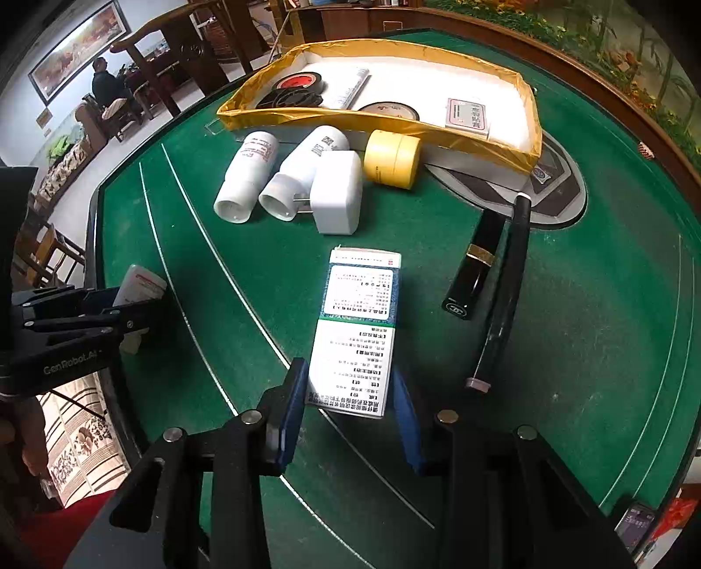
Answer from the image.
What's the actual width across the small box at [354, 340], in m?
0.034 m.
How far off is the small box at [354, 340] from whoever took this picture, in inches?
4.5 in.
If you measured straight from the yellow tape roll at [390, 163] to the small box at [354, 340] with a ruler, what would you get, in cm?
11.6 cm.
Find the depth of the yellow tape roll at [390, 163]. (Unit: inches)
6.2 in.
